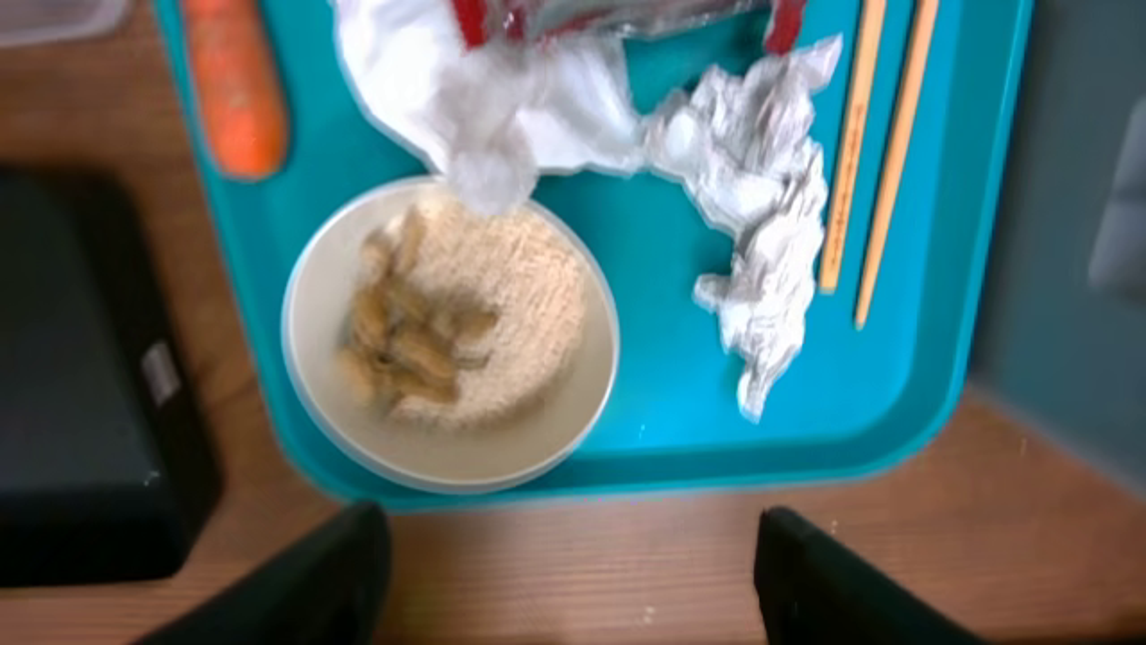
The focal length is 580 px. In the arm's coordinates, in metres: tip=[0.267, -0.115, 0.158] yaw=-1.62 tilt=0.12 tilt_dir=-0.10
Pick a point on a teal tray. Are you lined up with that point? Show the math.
Teal tray: pixel (865, 395)
Where the gripper would land: (571, 291)
Gap right in the picture ≈ 0.136 m
Gap up in the picture ≈ -0.055 m
Picture right, in the arm's axes = (cos(yaw), sin(yaw)) = (cos(-1.62), sin(-1.62)) = (-0.049, -0.999)
Picture up, in the arm's axes = (-sin(yaw), cos(yaw)) = (0.999, -0.049)
Move = gap right * picture right + gap up * picture up = 0.136 * (-0.049, -0.999) + (-0.055) * (0.999, -0.049) = (-0.062, -0.133) m
New position = tip + move = (0.267, -0.115) + (-0.062, -0.133) = (0.205, -0.248) m
Distance to move = sqrt((-0.062)^2 + (-0.133)^2) = 0.147 m
Lined up (within 0.02 m)? 0.147 >= 0.02, so no
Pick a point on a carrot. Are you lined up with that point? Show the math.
Carrot: pixel (244, 124)
Where the gripper would land: (571, 291)
Gap right in the picture ≈ -0.113 m
Gap up in the picture ≈ 0.062 m
Picture right, in the arm's axes = (cos(yaw), sin(yaw)) = (cos(-1.62), sin(-1.62)) = (-0.049, -0.999)
Picture up, in the arm's axes = (-sin(yaw), cos(yaw)) = (0.999, -0.049)
Move = gap right * picture right + gap up * picture up = -0.113 * (-0.049, -0.999) + 0.062 * (0.999, -0.049) = (0.067, 0.110) m
New position = tip + move = (0.267, -0.115) + (0.067, 0.110) = (0.334, -0.005) m
Distance to move = sqrt(0.067^2 + 0.110^2) = 0.129 m
Lined up (within 0.02 m)? 0.129 >= 0.02, so no
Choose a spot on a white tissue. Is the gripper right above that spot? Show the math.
White tissue: pixel (729, 142)
Where the gripper would land: (571, 291)
Gap right in the picture ≈ 0.057 m
Gap up in the picture ≈ 0.056 m
Picture right, in the arm's axes = (cos(yaw), sin(yaw)) = (cos(-1.62), sin(-1.62)) = (-0.049, -0.999)
Picture up, in the arm's axes = (-sin(yaw), cos(yaw)) = (0.999, -0.049)
Move = gap right * picture right + gap up * picture up = 0.057 * (-0.049, -0.999) + 0.056 * (0.999, -0.049) = (0.053, -0.060) m
New position = tip + move = (0.267, -0.115) + (0.053, -0.060) = (0.320, -0.175) m
Distance to move = sqrt(0.053^2 + (-0.060)^2) = 0.080 m
Lined up (within 0.02 m)? 0.080 >= 0.02, so no
